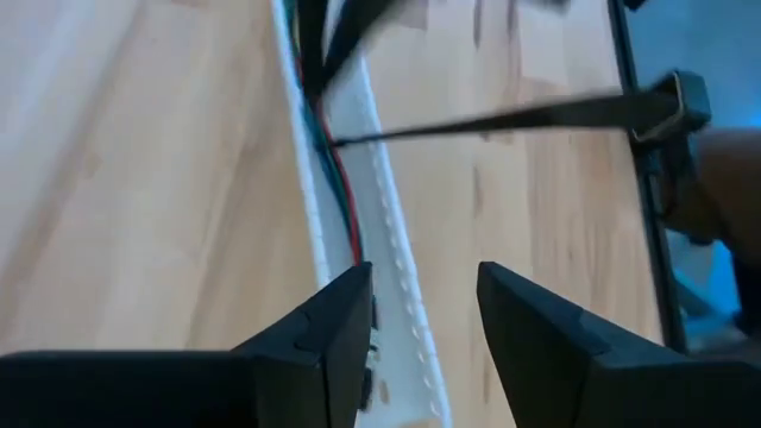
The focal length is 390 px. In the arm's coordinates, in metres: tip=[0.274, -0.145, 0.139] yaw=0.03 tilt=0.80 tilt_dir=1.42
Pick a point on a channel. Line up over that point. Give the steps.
Channel: pixel (398, 297)
Going straight down, the gripper lands at: (361, 344)
Gap right in the picture: about 0.023 m
Gap up in the picture: about 0.028 m
Picture right, in the arm's axes = (cos(yaw), sin(yaw)) = (cos(0.03), sin(0.03)) = (1.000, 0.030)
Picture up, in the arm's axes = (-sin(yaw), cos(yaw)) = (-0.030, 1.000)
Move = gap right * picture right + gap up * picture up = 0.023 * (1.000, 0.030) + 0.028 * (-0.030, 1.000) = (0.022, 0.029) m
New position = tip + move = (0.274, -0.145) + (0.022, 0.029) = (0.296, -0.116) m
Distance to move = sqrt(0.022^2 + 0.029^2) = 0.036 m
Lined up before the move (within 0.02 m)? 0.036 >= 0.02, so no
